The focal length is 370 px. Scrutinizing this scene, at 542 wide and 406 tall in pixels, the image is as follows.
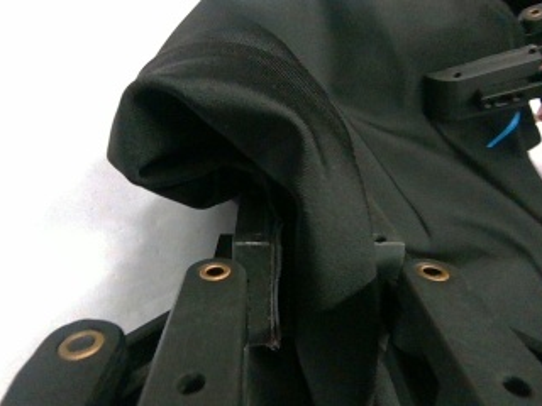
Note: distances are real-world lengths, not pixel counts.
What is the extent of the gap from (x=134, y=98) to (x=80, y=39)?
0.120 m

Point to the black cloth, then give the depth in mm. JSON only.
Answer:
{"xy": [349, 170], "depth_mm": 79}

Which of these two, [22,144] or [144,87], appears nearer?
[144,87]

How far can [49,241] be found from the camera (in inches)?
4.97

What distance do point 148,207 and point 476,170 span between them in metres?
0.157

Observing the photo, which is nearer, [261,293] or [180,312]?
[180,312]

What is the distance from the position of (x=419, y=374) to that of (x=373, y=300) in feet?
0.052

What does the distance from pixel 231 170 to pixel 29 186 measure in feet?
0.274

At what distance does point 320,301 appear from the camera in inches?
3.06

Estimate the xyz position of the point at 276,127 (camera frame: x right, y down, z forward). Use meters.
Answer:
(0.001, -0.015, 0.075)

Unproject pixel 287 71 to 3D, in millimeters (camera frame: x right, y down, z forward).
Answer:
(4, -29, 81)

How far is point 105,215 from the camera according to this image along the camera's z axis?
0.138 metres

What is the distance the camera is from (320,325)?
0.080 meters

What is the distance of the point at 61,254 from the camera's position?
0.126 m

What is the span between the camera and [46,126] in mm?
145

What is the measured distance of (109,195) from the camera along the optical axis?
14.2 cm

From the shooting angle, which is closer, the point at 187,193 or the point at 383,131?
the point at 187,193

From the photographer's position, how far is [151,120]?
83 mm
